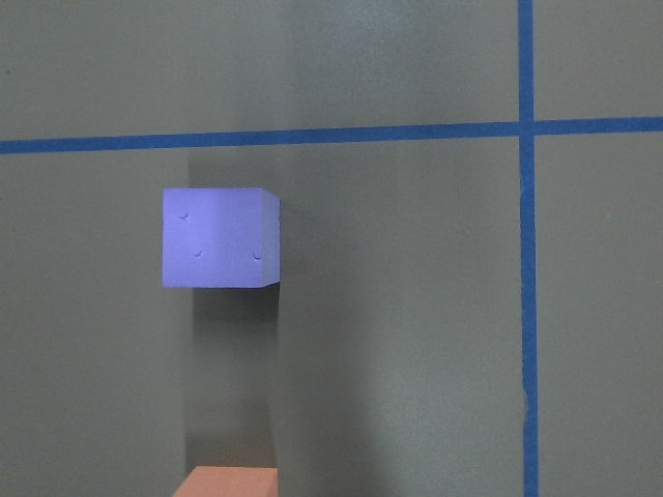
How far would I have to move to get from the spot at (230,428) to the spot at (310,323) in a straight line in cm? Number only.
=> 10
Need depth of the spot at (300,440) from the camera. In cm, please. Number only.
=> 34
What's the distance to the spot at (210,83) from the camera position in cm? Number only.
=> 35
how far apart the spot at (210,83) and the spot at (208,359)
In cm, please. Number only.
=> 20
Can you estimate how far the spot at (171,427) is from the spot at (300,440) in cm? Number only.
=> 10
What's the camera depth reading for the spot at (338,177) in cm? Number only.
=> 34
